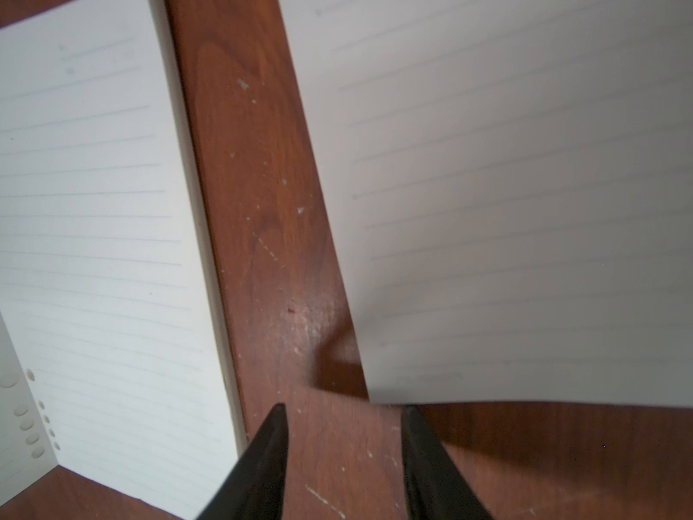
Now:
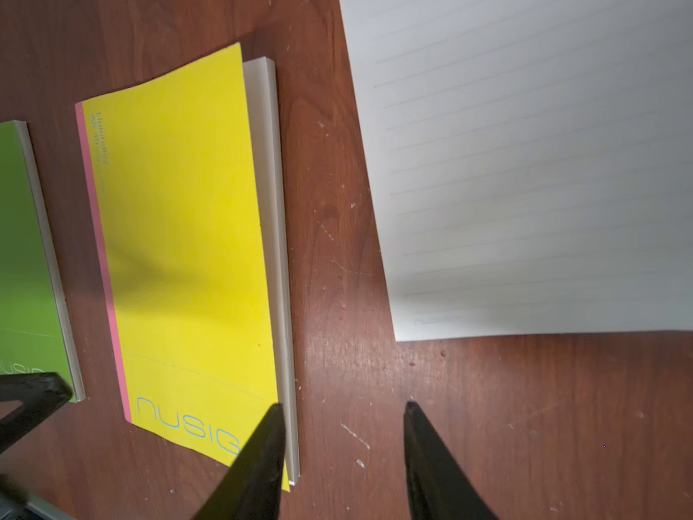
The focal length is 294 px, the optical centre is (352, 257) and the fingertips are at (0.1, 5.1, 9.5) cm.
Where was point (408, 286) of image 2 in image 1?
[384, 332]
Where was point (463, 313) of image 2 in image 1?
[464, 369]
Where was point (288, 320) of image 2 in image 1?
[228, 366]
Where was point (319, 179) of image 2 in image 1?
[250, 171]
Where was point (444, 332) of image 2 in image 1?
[439, 394]
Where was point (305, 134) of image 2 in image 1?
[221, 101]
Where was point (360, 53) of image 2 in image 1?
out of view
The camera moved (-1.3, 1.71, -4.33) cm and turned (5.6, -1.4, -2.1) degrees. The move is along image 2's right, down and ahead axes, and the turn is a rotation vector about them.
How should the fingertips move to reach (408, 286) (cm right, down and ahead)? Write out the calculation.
Same point in image 1: (384, 332)
Lens distortion: small
Without the rotation = (384, 332) rotated by (-5.6, 1.4, 2.1) degrees = (389, 365)
Parallax in y = 365 − 286 = 79 px
Pixels from centre = 365 − 257 = 108 px
Depth = (focal length × move down − pixels from centre × move ahead) / parallax = (294 × 1.71 − 108 × (-4.33)) / 79 = (502.74 − (-467.64)) / 79 = 970.38 / 79 = 12.3 cm
Right of the camera = (x − centre x) × depth / focal length = (408 − 352) × 12.3 / 294 = 2.3 cm
Down from the camera = (y − centre y) × depth / focal length = (286 − 257) × 12.3 / 294 = 1.2 cm
Offset = (right, down, depth) − fingertips = (2.3, 1.2, 12.3) − (0.1, 5.1, 9.5) = (2.2, -3.9, 2.8) cm
Between the fingers? no
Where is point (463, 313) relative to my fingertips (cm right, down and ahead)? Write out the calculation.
Same point in image 1: (464, 369)
Lens distortion: small
Without the rotation = (464, 369) rotated by (-5.6, 1.4, 2.1) degrees = (473, 409)
Parallax in y = 409 − 313 = 96 px
Pixels from centre = 409 − 257 = 152 px
Depth = (focal length × move down − pixels from centre × move ahead) / parallax = (294 × 1.71 − 152 × (-4.33)) / 96 = (502.74 − (-658.16)) / 96 = 1160.9 / 96 = 12.1 cm
Right of the camera = (x − centre x) × depth / focal length = (463 − 352) × 12.1 / 294 = 4.6 cm
Down from the camera = (y − centre y) × depth / focal length = (313 − 257) × 12.1 / 294 = 2.3 cm
Offset = (right, down, depth) − fingertips = (4.6, 2.3, 12.1) − (0.1, 5.1, 9.5) = (4.5, -2.8, 2.6) cm
Between the fingers? no
